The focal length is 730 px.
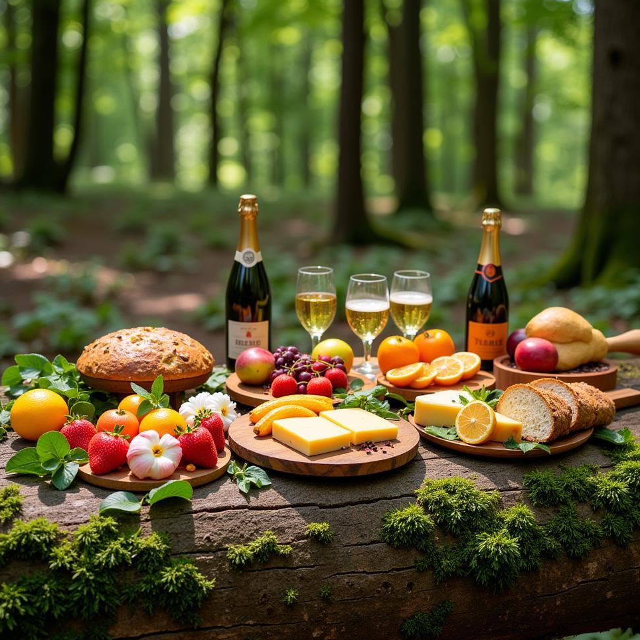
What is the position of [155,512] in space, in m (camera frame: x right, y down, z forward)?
(-0.48, 0.56, 2.13)

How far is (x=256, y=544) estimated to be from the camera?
6.85 feet

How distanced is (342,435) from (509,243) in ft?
35.2

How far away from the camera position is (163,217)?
13.6 m

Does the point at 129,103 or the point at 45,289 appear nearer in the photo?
the point at 45,289

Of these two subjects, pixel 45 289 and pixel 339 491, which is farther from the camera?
pixel 45 289

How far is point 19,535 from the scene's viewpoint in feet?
6.51

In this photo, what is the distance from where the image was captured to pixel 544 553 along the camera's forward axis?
89.2 inches

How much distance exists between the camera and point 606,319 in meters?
6.55

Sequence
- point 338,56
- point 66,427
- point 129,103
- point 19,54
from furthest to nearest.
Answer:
1. point 129,103
2. point 338,56
3. point 19,54
4. point 66,427

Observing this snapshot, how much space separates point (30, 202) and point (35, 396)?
1137cm

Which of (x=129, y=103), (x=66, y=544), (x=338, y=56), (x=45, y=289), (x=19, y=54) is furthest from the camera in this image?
(x=129, y=103)

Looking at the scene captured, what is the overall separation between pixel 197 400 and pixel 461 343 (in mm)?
4866

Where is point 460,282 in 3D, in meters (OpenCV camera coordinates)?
(1.75, -0.47, 9.07)

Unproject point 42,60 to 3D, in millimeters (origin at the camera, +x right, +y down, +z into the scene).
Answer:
(-5181, -4846, 13732)

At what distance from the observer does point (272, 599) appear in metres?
2.06

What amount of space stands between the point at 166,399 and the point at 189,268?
832cm

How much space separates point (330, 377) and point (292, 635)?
1045 mm

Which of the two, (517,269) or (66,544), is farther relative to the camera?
(517,269)

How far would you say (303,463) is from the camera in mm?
2226

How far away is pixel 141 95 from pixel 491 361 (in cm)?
3765

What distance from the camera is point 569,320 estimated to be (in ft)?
9.93

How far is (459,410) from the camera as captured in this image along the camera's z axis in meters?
2.58
